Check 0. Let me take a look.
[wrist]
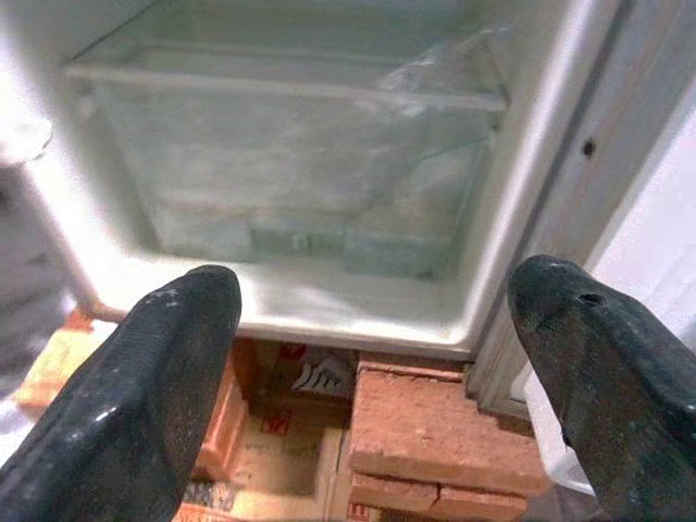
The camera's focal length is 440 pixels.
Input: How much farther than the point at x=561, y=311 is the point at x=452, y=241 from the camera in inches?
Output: 15.0 inches
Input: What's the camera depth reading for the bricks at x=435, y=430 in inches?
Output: 17.0 inches
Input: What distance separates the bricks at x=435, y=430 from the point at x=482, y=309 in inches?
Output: 5.1 inches
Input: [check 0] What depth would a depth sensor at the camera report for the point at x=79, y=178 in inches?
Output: 15.9 inches
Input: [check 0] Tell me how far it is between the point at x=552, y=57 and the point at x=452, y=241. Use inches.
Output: 8.3 inches
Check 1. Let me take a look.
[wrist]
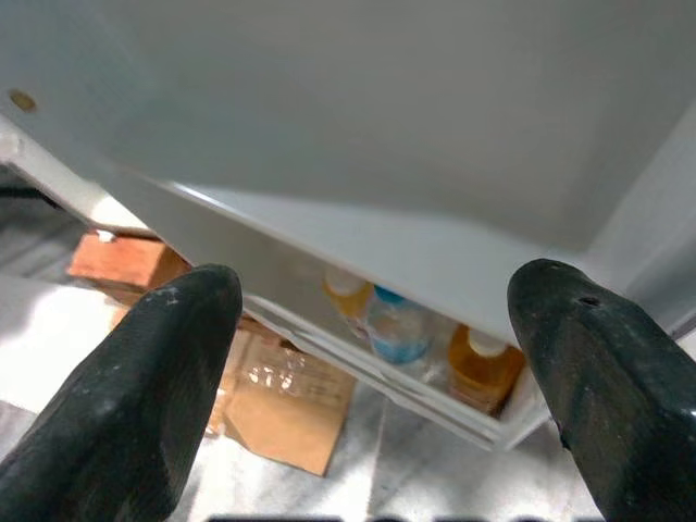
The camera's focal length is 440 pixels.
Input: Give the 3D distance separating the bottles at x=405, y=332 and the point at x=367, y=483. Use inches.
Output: 17.5 inches
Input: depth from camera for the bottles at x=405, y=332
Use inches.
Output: 15.4 inches
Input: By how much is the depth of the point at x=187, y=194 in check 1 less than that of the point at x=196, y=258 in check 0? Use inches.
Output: 8.5 inches
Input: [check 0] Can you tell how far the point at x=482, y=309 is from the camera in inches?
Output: 16.1 inches
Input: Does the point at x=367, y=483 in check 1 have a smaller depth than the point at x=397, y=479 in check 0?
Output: Nope
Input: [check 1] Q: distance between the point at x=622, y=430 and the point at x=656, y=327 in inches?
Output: 0.6 inches
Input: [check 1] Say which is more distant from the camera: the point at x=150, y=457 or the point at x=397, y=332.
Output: The point at x=397, y=332
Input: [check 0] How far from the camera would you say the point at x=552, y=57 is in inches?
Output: 11.1 inches
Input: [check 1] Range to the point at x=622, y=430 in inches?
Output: 2.5 inches
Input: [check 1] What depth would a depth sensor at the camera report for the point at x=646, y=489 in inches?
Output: 2.4 inches
